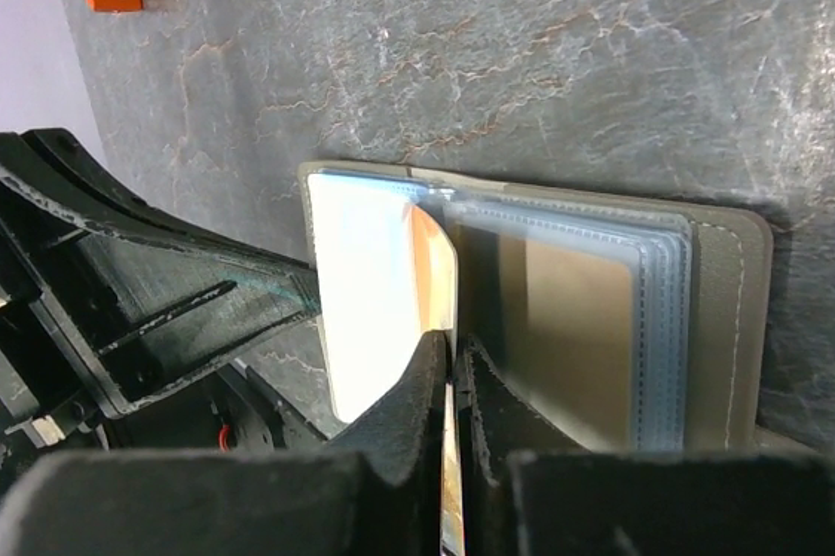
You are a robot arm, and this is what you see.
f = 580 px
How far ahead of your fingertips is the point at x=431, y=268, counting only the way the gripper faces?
0.9 in
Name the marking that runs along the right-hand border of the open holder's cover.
A line of pale stitching
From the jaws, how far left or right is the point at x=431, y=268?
left by 0.2 in
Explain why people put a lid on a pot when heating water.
A lid traps heat and steam, so the water boils sooner.
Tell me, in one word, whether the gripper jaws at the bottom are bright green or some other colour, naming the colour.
Black
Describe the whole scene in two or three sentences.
A small wallet-like holder with clear plastic sleeves lies open on a dark, stone-look surface. Black gripper jaws reach in from the bottom of the view around an upright, thin orange and white piece near the middle of the holder. Another black mechanical part extends in from the left, and a bit of something orange shows at the top edge.
